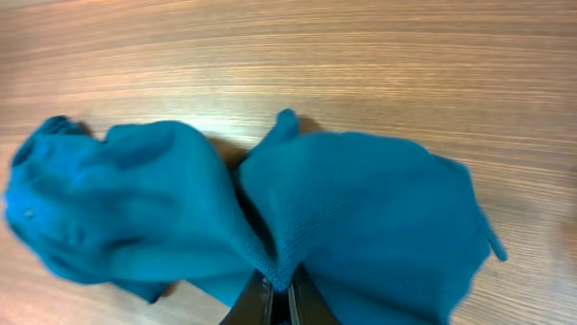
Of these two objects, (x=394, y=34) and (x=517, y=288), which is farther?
(x=394, y=34)

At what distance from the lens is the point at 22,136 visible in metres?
0.491

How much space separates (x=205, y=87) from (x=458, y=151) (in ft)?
1.004

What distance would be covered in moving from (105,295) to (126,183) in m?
0.159

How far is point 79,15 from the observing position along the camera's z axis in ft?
1.666

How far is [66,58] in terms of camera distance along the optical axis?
0.496 m

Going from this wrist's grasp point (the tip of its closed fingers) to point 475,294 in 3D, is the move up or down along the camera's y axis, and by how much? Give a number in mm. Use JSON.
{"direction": "down", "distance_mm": 80}

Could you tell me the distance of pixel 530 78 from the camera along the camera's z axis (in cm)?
26.9

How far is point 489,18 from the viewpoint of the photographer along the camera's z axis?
11.44 inches

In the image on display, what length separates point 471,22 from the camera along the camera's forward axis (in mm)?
295

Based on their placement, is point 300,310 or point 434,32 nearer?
point 300,310

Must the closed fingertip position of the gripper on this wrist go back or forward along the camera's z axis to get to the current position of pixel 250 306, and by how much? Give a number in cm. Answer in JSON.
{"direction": "back", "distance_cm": 3.3}

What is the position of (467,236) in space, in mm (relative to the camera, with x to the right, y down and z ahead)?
(154, 63, 245)

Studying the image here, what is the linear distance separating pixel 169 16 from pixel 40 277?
1.387ft

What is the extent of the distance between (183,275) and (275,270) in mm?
255

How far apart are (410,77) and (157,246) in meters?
0.325

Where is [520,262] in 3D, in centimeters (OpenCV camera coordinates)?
(19.8, 8.5, 24.4)

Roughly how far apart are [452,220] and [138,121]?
1.317 ft

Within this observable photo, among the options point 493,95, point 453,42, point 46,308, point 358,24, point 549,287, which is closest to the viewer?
point 549,287

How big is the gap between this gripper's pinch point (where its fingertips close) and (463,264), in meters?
0.222

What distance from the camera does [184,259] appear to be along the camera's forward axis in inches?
11.77

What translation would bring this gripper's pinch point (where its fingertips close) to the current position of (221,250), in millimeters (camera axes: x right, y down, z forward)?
(-63, 52, 192)

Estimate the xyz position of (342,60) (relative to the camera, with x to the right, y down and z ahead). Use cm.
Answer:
(6.4, -11.4, 33.2)

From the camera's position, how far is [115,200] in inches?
13.04

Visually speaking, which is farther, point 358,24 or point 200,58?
point 200,58

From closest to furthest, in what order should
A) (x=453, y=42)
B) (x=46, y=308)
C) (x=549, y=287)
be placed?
(x=549, y=287), (x=453, y=42), (x=46, y=308)

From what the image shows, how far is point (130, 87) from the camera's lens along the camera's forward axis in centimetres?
43.2
